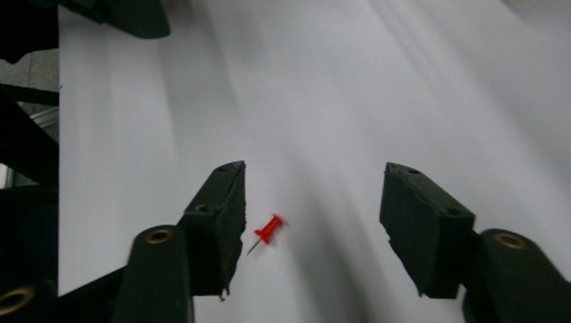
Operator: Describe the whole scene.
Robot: A dark two-fingered gripper is held open above a white, slightly creased surface. A small red pushpin with a metal point lies on the surface between the fingers. Dark shapes and a bit of grey floor show along the left side.
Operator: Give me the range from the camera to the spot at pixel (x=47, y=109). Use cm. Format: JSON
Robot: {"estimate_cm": 104.8}
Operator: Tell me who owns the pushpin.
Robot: I can't tell who owns the pushpin from a photo.
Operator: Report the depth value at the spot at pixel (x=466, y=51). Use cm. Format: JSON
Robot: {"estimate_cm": 16.1}
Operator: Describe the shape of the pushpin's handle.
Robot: It is roughly a spool shape, with a narrower middle and wider ends.
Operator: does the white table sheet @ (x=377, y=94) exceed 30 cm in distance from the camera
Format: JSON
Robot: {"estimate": false}
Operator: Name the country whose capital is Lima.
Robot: Peru.
